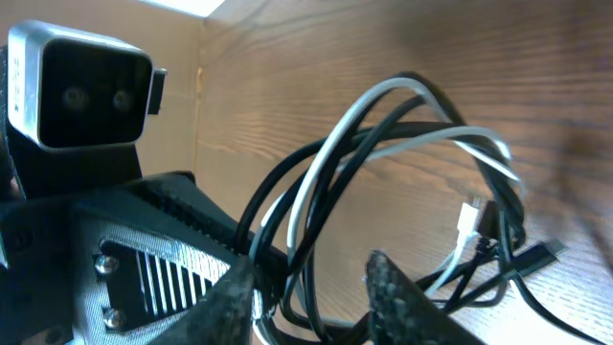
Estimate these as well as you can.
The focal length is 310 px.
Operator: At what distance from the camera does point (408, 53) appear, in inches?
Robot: Roughly 12 in from the viewpoint.
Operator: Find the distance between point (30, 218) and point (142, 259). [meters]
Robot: About 0.04 m, straight-line.
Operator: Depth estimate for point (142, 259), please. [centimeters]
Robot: Depth: 11 cm.
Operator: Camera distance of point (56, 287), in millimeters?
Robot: 116 mm or so.
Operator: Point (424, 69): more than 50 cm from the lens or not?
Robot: No
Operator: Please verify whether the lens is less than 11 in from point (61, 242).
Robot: Yes
